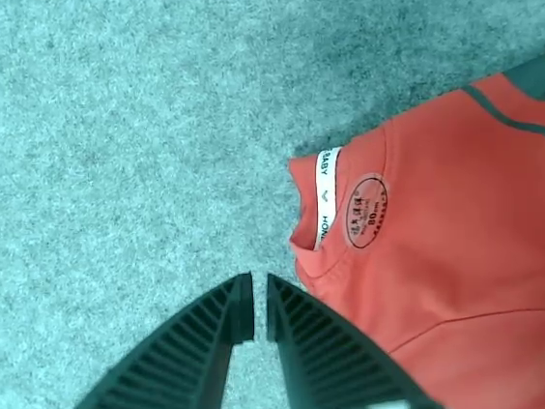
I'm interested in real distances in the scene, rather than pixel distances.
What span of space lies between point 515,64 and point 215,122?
5.80 inches

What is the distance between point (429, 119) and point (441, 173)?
0.026 metres

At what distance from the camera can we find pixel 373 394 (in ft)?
0.267

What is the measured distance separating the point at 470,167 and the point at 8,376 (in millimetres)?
297

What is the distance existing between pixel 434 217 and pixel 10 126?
23.6 centimetres

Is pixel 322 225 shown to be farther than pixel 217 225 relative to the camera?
No

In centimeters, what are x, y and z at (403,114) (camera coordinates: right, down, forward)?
(6.2, -4.3, 20.9)

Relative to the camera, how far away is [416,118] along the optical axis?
20.5cm

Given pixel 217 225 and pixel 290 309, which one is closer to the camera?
pixel 290 309

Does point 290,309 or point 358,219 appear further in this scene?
point 358,219

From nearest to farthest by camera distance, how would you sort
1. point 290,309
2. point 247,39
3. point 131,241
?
1. point 290,309
2. point 247,39
3. point 131,241

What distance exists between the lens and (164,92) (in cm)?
23.4

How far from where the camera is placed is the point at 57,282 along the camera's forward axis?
0.263 m

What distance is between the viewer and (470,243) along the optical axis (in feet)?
0.628

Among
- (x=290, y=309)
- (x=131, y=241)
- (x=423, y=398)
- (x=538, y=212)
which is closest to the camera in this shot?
(x=423, y=398)

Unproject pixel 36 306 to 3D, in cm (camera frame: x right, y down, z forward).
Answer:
(-14.4, 6.3, 26.8)

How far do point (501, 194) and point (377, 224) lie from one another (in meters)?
0.054

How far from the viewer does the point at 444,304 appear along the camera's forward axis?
0.633ft

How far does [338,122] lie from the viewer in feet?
0.726

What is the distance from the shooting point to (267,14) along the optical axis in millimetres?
220

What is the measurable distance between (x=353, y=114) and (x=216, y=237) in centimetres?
9.7

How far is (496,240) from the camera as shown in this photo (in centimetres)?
19.0

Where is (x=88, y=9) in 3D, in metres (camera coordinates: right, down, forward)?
(-0.098, -0.104, 0.236)
